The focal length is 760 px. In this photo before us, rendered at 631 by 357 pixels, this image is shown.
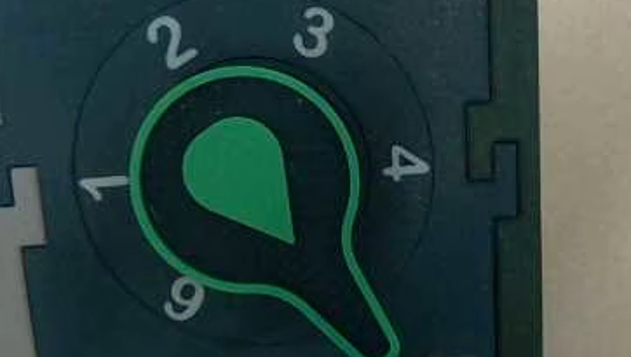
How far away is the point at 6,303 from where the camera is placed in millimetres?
169

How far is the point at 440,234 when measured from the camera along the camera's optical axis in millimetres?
162

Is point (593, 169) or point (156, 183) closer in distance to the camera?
point (156, 183)

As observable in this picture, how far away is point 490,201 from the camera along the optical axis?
6.34 inches

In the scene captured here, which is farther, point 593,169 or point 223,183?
point 593,169

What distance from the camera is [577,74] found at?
0.816 feet

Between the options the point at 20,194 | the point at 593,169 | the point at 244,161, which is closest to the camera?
the point at 244,161

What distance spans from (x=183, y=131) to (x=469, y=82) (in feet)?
0.194

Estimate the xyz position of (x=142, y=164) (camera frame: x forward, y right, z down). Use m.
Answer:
(0.150, -0.032, -0.002)

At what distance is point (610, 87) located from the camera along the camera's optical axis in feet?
0.816

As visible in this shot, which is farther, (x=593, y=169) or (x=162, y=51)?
(x=593, y=169)

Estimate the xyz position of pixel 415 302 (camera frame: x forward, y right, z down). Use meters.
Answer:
(0.164, 0.022, 0.027)

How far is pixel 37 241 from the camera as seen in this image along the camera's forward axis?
0.548ft

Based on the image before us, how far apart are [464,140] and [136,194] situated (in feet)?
0.221

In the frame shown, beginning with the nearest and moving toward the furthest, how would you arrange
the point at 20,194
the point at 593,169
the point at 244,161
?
the point at 244,161 → the point at 20,194 → the point at 593,169

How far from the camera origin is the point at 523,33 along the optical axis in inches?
6.23

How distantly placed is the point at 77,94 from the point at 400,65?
0.218 feet

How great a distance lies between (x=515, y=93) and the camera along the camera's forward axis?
0.522ft

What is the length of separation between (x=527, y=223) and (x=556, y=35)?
4.30 inches

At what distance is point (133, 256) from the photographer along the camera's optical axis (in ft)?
0.547

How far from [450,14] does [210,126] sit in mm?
54

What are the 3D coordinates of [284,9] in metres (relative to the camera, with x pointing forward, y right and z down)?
(0.159, -0.006, -0.034)

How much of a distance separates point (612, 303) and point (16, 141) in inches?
7.67
